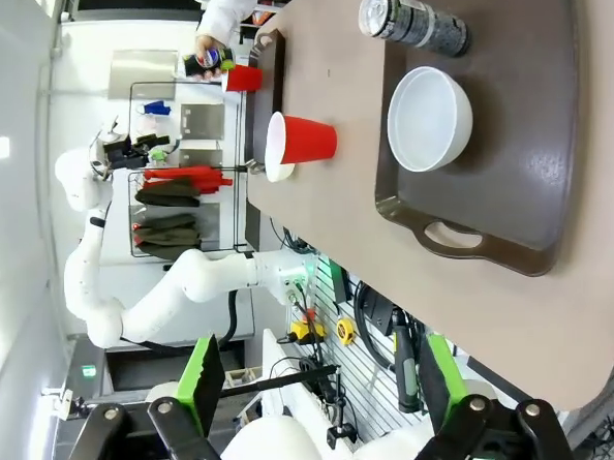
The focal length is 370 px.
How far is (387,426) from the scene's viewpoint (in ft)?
2.551

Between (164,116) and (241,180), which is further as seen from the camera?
(241,180)

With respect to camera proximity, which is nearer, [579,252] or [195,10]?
[579,252]

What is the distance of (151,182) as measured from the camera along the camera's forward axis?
3.762 m

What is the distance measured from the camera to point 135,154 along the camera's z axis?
0.890 m

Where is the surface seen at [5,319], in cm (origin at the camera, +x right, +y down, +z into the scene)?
(-268.4, 77.9, 248.8)

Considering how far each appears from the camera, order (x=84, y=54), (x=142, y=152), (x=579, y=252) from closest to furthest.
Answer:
(x=579, y=252) < (x=142, y=152) < (x=84, y=54)

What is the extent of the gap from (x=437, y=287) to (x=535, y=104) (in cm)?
24.5

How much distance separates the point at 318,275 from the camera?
1.103m

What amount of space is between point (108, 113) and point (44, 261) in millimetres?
1817

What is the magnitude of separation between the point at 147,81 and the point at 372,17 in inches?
157.57

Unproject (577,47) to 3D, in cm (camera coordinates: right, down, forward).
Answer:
(23.1, -15.9, 23.3)

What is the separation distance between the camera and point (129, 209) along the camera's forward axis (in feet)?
12.956

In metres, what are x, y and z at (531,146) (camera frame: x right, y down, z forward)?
(0.211, -0.080, 0.303)

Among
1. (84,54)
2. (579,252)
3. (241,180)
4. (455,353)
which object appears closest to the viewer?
(579,252)

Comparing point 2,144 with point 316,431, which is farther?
point 2,144

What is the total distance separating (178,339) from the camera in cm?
465.7

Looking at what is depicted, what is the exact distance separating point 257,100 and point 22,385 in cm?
353.8

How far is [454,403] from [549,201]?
275 millimetres

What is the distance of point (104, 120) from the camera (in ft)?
11.731

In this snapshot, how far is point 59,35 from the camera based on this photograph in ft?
9.989

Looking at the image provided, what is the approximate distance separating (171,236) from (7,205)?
1948 mm

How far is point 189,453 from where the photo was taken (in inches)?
3.14
